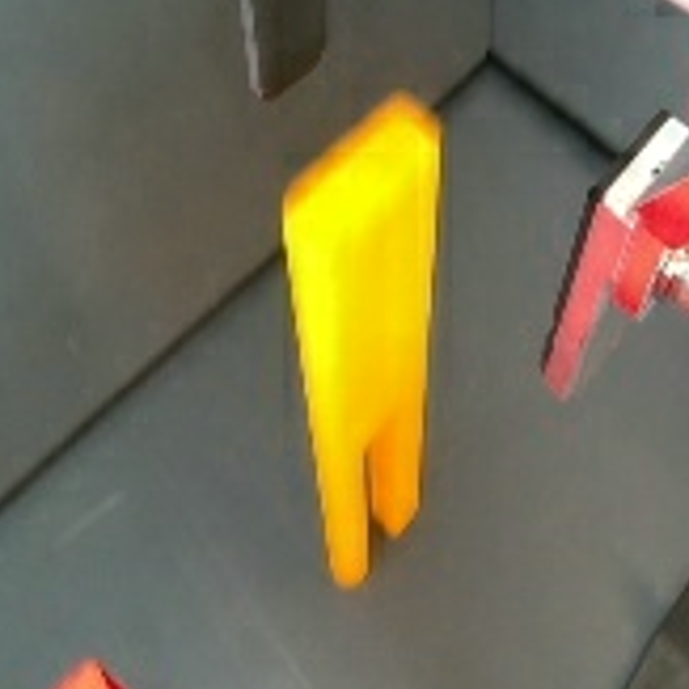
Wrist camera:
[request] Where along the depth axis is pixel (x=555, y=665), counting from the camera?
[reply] 244 millimetres.
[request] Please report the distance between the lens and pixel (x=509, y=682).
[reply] 242 millimetres.
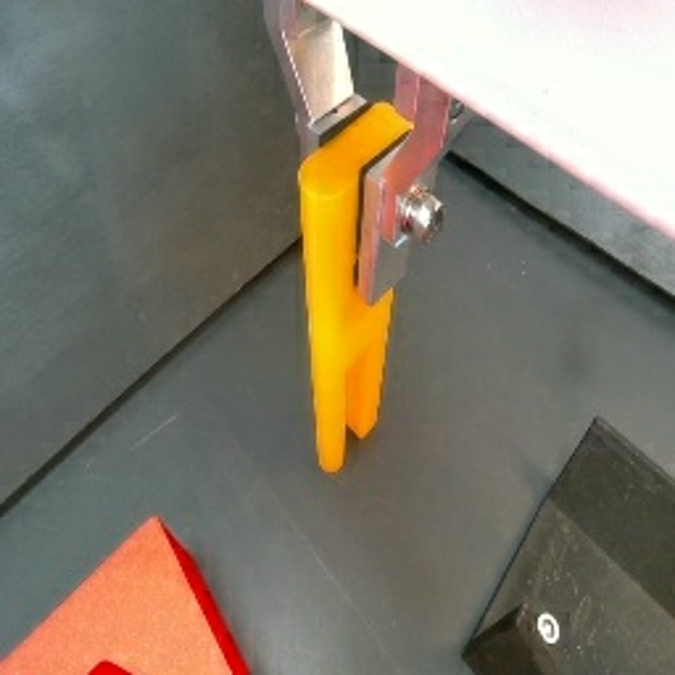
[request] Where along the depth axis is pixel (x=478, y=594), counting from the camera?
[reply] 205 millimetres.
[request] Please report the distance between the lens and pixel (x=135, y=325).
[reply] 256 millimetres.
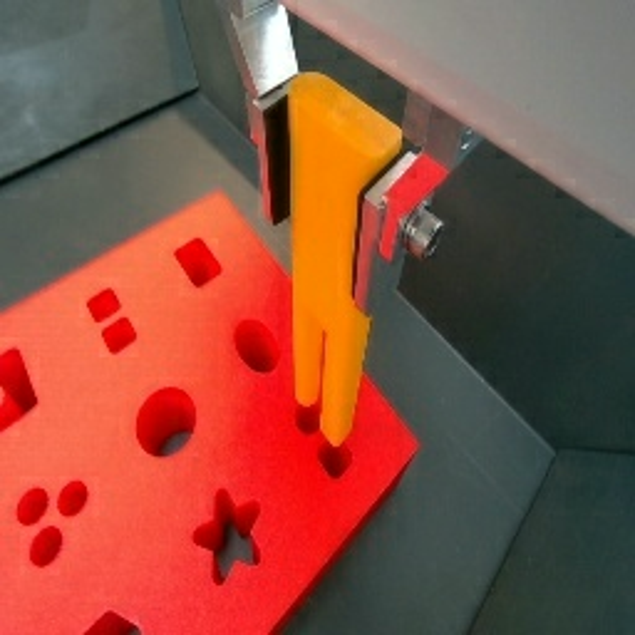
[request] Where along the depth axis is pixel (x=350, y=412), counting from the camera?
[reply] 201 millimetres.
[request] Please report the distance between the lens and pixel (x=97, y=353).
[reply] 255 millimetres.
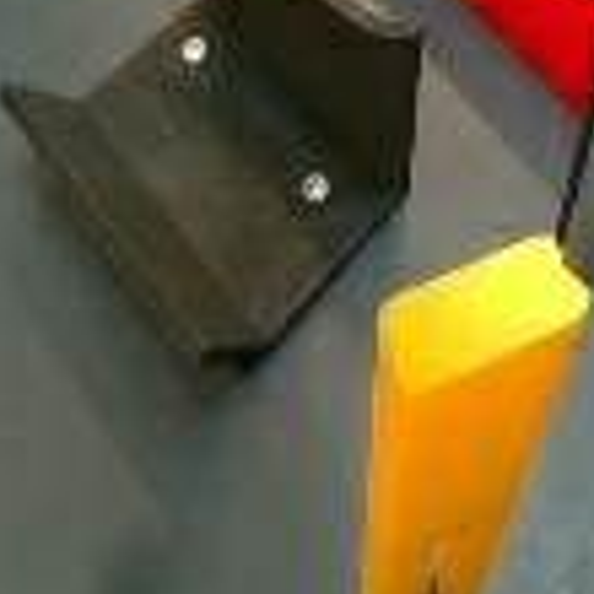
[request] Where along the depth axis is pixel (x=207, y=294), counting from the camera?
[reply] 307 millimetres.
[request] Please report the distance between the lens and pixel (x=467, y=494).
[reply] 216 millimetres.
